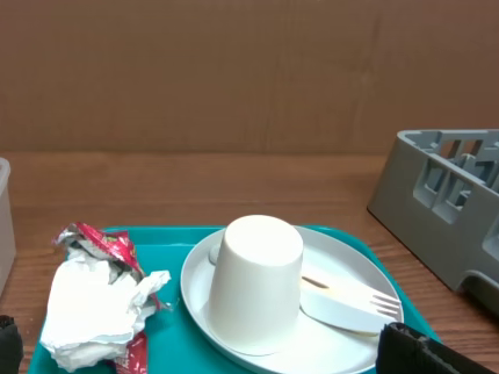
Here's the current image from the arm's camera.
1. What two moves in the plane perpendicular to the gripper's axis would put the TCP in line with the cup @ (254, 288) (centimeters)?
right 4 centimeters; down 9 centimeters
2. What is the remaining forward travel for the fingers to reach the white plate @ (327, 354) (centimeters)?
about 13 centimeters
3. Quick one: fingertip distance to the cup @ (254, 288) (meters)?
about 0.17 meters
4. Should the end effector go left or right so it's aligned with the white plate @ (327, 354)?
right
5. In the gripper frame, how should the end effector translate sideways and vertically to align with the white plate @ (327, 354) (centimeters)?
right 10 centimeters; down 15 centimeters
